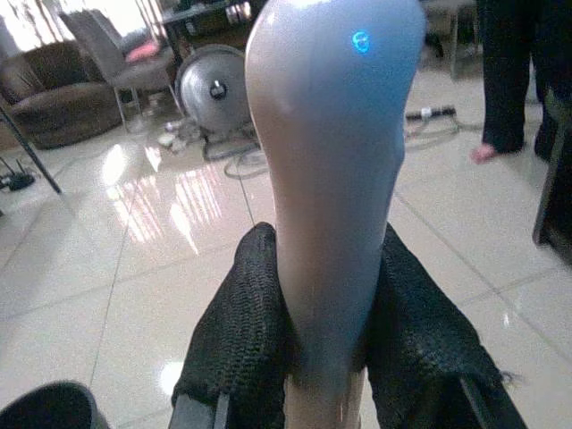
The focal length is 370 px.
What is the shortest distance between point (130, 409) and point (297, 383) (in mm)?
915

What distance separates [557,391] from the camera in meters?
0.678

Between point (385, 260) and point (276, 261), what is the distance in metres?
0.021

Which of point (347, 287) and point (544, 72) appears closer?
point (347, 287)

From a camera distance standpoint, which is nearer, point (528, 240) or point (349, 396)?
point (349, 396)

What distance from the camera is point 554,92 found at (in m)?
0.806

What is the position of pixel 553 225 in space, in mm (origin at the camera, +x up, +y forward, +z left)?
(-22, 893, -644)

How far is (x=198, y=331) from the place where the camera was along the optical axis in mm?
62

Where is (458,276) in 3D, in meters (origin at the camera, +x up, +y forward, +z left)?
(-0.152, 0.921, -0.425)

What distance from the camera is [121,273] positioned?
1229 millimetres

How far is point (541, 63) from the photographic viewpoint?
1.059 meters

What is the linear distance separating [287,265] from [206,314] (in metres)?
0.017

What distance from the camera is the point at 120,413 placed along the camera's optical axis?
2.691ft

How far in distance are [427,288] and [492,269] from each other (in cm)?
98.6

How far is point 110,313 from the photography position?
3.547ft

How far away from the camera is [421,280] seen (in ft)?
0.219

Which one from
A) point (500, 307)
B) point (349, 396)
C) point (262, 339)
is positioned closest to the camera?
point (262, 339)

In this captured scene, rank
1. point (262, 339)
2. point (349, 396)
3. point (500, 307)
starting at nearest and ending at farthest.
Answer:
point (262, 339) < point (349, 396) < point (500, 307)

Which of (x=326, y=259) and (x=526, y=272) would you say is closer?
(x=326, y=259)

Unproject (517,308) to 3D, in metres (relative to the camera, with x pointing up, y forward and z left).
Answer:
(-0.208, 0.824, -0.514)

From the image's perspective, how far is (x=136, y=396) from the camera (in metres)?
0.843

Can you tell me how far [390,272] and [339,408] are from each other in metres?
0.038

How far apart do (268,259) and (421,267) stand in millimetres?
29
